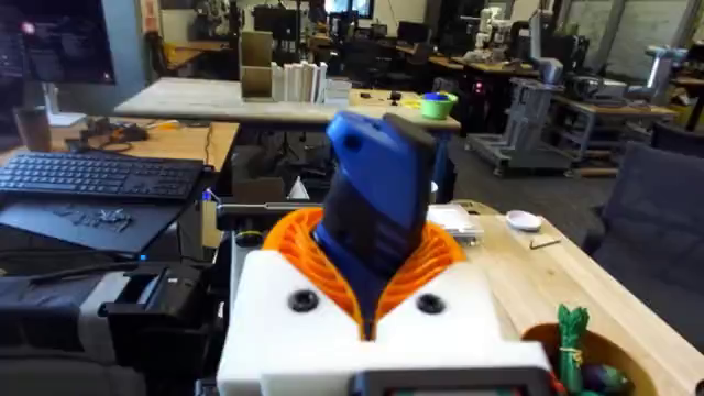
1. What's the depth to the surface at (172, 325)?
About 33.6 cm.
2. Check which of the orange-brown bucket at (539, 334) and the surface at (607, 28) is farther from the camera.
The surface at (607, 28).
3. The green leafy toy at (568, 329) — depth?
About 48.4 cm.
